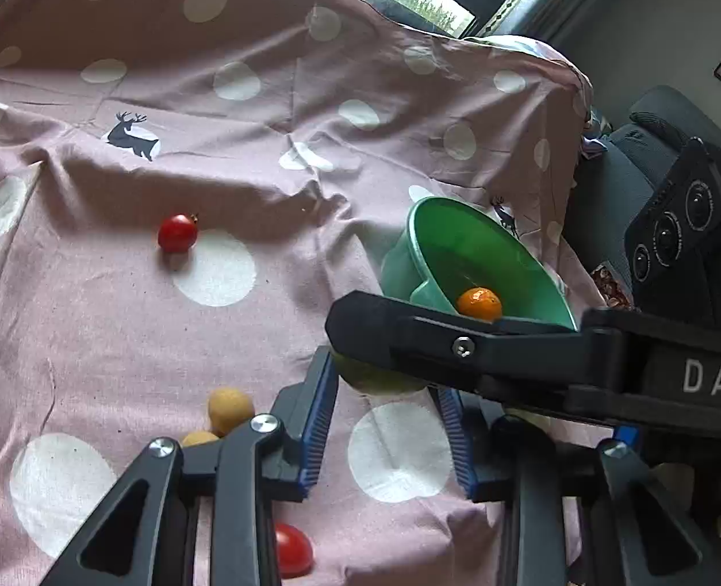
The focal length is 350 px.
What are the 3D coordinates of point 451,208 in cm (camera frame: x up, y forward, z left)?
(8.4, 33.4, -9.0)

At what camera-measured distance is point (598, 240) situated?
653mm

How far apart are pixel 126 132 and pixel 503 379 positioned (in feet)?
1.258

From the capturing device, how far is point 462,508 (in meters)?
0.170

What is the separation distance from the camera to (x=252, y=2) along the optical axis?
14.92 inches

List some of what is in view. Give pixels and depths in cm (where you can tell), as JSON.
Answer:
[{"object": "mango", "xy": [377, 378]}, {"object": "dark sofa", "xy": [638, 163], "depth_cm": 71.8}, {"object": "red tomato", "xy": [292, 548], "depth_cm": 13.1}, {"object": "bowl", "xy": [431, 238], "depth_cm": 35.4}]

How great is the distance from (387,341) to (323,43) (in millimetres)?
555

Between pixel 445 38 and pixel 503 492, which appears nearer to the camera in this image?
pixel 503 492

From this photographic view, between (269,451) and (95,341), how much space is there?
16.5cm

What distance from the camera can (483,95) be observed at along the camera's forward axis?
57.5 cm

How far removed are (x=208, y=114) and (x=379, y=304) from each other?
38.4 centimetres

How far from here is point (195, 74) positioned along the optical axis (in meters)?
0.355

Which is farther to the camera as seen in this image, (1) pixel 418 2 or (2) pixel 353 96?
(1) pixel 418 2

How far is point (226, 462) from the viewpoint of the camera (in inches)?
2.62

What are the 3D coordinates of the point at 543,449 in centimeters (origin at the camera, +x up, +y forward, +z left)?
(-3.6, 6.5, -3.9)

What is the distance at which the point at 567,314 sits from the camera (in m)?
0.316

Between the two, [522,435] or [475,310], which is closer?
[522,435]

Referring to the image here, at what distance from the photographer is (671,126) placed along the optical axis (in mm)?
641
